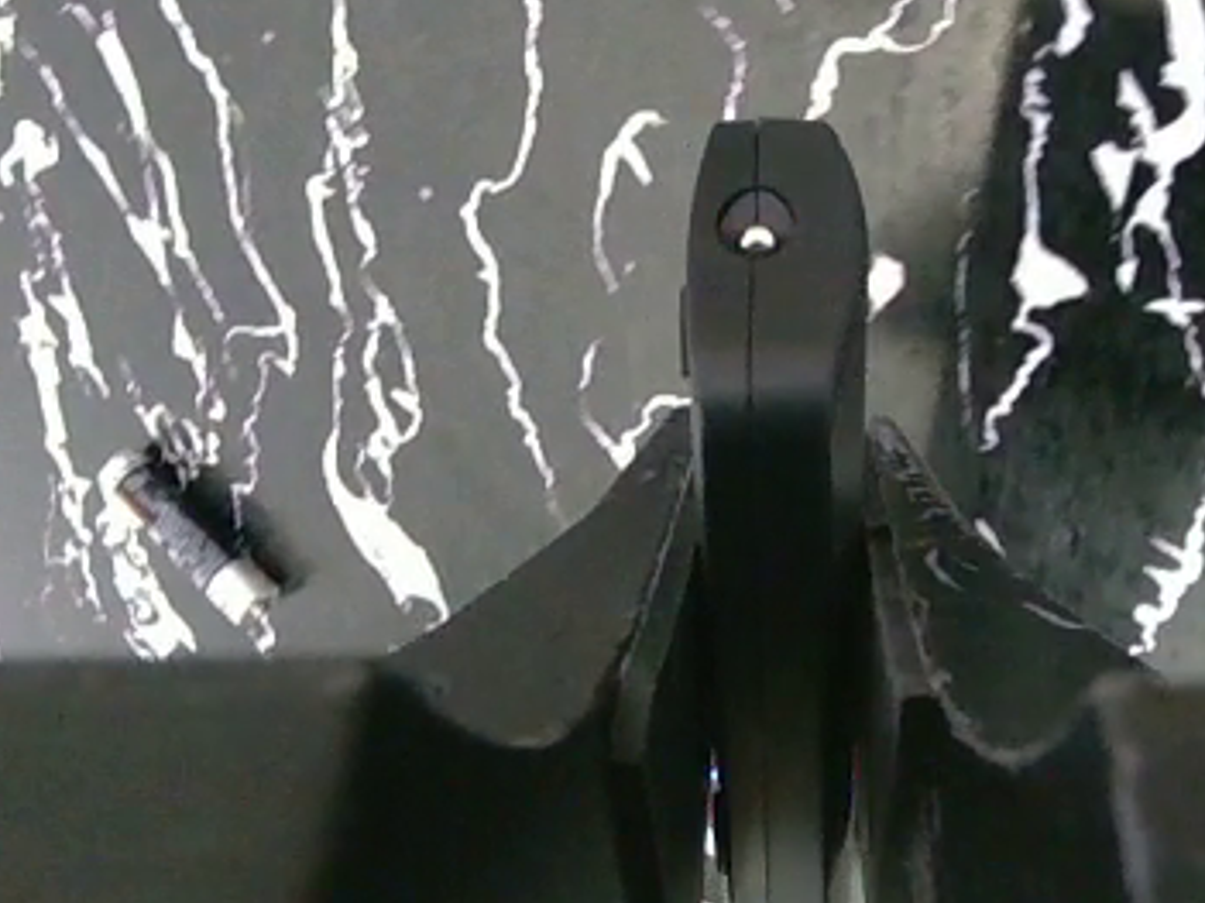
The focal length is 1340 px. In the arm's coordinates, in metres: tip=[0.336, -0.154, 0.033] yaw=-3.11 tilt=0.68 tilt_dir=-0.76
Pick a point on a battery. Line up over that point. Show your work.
Battery: pixel (217, 557)
Where the gripper would land: (875, 367)
Gap right in the picture ≈ -0.139 m
Gap up in the picture ≈ -0.078 m
Picture right, in the arm's axes = (cos(yaw), sin(yaw)) = (cos(-3.11), sin(-3.11)) = (-1.000, -0.032)
Picture up, in the arm's axes = (-sin(yaw), cos(yaw)) = (0.032, -1.000)
Move = gap right × picture right + gap up × picture up = -0.139 × (-1.000, -0.032) + (-0.078) × (0.032, -1.000) = (0.137, 0.082) m
Goal = tip + move = (0.336, -0.154) + (0.137, 0.082) = (0.473, -0.072) m
Length of the move = √(0.137² + 0.082²) = 0.160 m
Lined up before moving (within 0.02 m)? 0.160 ≥ 0.02, so no
